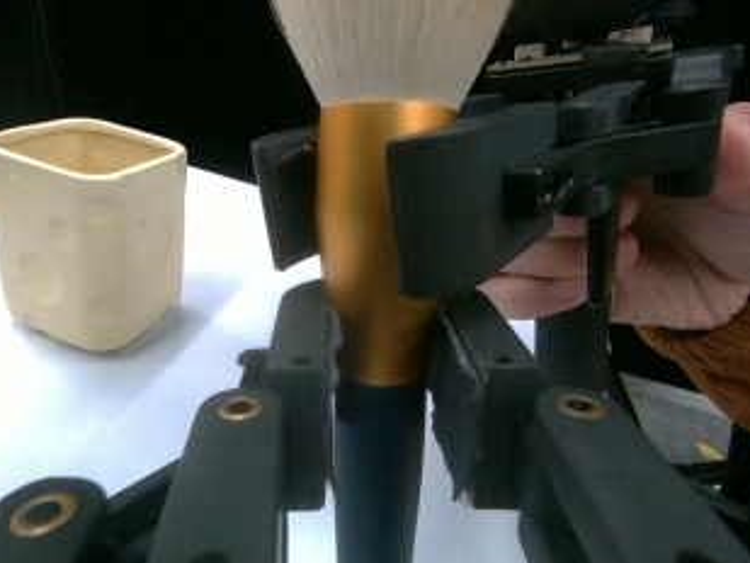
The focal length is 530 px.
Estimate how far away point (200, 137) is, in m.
1.030
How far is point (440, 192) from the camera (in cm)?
7.5
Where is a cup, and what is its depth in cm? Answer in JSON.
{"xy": [112, 236], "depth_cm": 26.1}
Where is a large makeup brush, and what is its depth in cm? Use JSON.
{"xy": [389, 54], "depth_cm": 8.1}
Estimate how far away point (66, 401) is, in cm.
26.7
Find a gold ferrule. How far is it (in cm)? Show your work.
Position in the image: (384, 319)
Opposite edges: (377, 384), (387, 103)
Size in the image = √((387 - 377)² + (384 - 103)²) = 281 px
Actual size ≈ 4.6 cm
Depth = focal length · actual size / size in the image = 530 · 4.6 / 281 = 8.7 cm
